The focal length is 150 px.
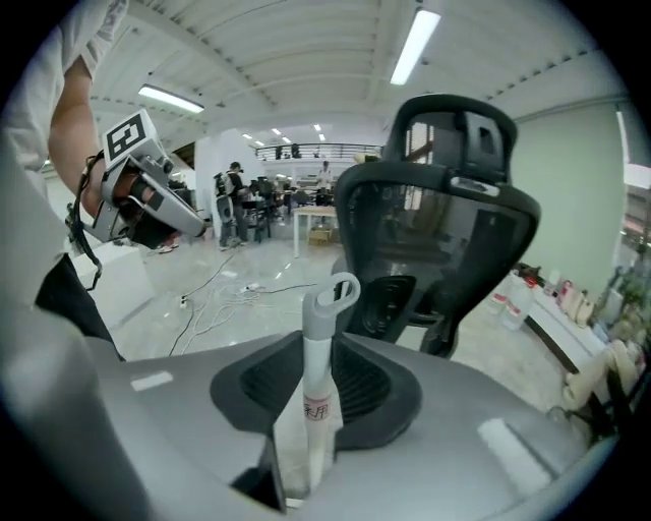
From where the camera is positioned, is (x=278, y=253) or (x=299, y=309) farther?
(x=278, y=253)

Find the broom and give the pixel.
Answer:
(316, 378)

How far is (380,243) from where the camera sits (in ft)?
1.176

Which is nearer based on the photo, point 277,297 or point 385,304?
point 385,304

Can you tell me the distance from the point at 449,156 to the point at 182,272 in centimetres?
290.5

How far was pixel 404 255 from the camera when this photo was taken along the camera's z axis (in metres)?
0.358

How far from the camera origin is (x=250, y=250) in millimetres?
2817

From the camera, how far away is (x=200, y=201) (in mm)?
3794

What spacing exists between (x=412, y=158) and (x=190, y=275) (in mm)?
2639

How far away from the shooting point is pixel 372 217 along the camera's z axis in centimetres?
32.6

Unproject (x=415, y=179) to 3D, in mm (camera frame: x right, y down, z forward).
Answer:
(164, -137, 232)

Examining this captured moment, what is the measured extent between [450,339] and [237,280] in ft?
6.783

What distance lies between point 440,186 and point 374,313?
0.438 metres

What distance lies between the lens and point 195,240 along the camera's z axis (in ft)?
11.084

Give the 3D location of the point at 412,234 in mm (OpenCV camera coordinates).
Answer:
(205, -51, 322)

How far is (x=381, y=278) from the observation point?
0.417 m

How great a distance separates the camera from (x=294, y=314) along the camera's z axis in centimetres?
132.1

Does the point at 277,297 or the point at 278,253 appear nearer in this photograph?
the point at 277,297
